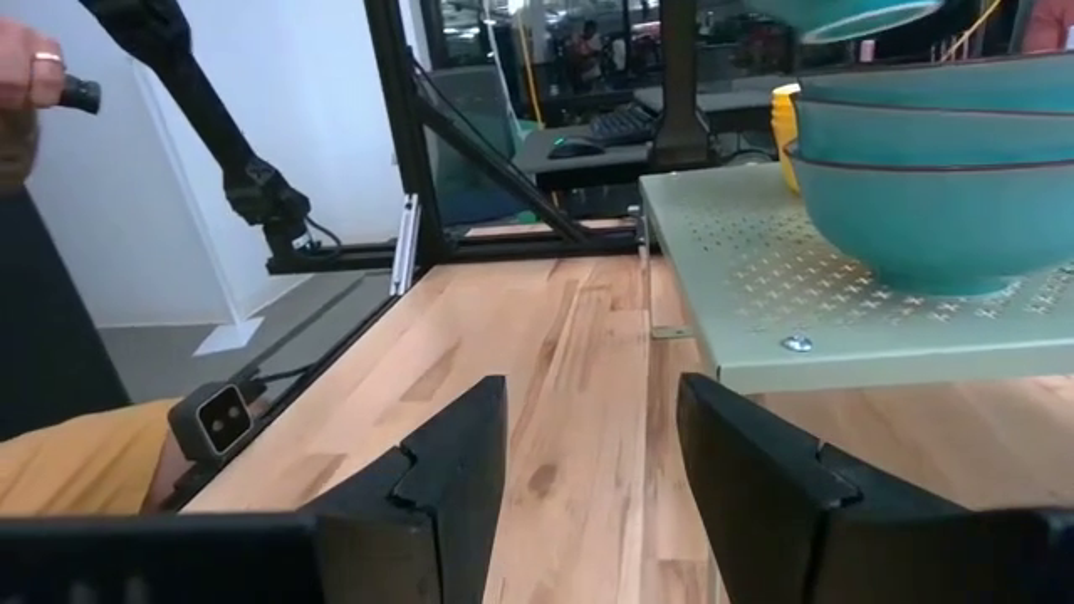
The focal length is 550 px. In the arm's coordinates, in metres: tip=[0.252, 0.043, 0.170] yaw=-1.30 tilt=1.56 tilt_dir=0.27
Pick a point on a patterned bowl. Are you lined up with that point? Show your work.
Patterned bowl: at (952, 227)
Spot straight below the gripper: below the picture
Offset right in the picture ≈ 0.120 m
Offset up in the picture ≈ 0.076 m
Picture right, in the arm's axes = (cos(yaw), sin(yaw)) = (cos(-1.30), sin(-1.30)) = (0.267, -0.964)
Picture up, in the arm's axes = (-sin(yaw), cos(yaw)) = (0.964, 0.267)
Move = offset right · picture right + offset up · picture up = 0.120 · (0.267, -0.964) + 0.076 · (0.964, 0.267) = (0.105, -0.095) m
Goal = tip + move = (0.252, 0.043) + (0.105, -0.095) = (0.357, -0.052) m
Distance to move = √(0.105² + (-0.095)²) = 0.142 m
Lined up (within 0.02 m)? 0.142 ≥ 0.02, so no
